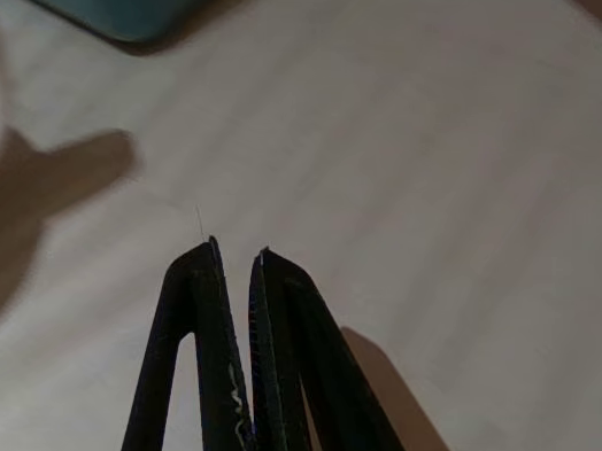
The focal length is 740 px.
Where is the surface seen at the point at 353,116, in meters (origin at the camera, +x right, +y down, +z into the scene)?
(0.012, -0.028, 0.199)

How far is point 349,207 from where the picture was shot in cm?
18.2

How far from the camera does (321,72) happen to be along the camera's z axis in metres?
0.209

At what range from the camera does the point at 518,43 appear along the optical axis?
0.208 meters

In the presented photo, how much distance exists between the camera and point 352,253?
0.573ft

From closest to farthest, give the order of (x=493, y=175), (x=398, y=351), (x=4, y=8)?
(x=398, y=351), (x=493, y=175), (x=4, y=8)

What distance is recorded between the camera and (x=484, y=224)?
176 mm

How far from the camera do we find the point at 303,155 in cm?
19.3

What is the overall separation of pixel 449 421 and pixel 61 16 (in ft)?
0.563

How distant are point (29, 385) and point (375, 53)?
126 millimetres

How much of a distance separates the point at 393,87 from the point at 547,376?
3.40 inches

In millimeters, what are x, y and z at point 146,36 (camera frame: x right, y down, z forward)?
(-45, -54, 214)

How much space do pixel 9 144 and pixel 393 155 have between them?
10.7 cm

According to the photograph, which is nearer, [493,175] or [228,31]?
[493,175]

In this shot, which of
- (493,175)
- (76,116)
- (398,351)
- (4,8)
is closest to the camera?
(398,351)

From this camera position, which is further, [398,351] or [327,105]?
[327,105]

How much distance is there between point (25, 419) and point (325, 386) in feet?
0.295

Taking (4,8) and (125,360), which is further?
(4,8)

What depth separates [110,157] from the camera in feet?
0.651

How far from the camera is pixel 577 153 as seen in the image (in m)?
0.186

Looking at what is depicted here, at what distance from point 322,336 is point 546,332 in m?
0.074

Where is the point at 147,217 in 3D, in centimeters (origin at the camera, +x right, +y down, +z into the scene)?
(-3.9, -0.2, 18.6)

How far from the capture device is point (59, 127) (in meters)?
0.207
